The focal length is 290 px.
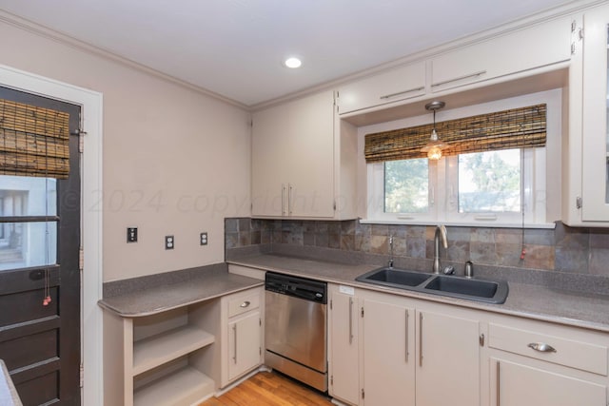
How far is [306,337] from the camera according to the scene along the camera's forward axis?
2.30 meters

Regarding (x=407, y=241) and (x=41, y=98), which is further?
(x=407, y=241)

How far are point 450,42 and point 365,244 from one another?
1.68 metres

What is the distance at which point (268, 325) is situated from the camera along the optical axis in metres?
2.55

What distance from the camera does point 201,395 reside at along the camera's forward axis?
86.4 inches

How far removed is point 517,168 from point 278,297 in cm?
205

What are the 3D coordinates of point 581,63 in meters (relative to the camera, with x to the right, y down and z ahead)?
(1.47, -0.74, 1.55)

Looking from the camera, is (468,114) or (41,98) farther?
(468,114)

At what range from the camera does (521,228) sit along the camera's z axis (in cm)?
199

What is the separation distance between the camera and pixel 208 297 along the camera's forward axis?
216 centimetres

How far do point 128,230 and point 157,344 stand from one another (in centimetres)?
88

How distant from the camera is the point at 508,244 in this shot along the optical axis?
204 centimetres

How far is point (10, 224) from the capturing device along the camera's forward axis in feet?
5.60

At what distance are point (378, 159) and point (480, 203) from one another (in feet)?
2.88

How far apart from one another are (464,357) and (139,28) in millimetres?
2704

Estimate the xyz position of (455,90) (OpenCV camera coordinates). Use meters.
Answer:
(0.99, -0.74, 1.93)

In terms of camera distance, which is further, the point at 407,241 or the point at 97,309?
the point at 407,241

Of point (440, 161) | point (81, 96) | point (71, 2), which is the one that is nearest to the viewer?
point (71, 2)

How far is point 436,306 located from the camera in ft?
5.70

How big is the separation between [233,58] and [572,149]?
2.17m

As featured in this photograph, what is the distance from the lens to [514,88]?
1.89 m

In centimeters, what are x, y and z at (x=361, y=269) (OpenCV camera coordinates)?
(48, 56, 248)

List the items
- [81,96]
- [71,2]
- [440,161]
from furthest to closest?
[440,161]
[81,96]
[71,2]
